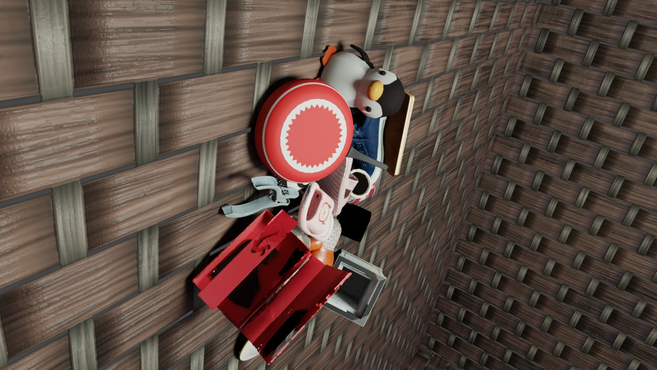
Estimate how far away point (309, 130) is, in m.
0.943
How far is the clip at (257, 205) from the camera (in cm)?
92.6
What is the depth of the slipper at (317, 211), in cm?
110.3
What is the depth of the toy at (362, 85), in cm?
102.0
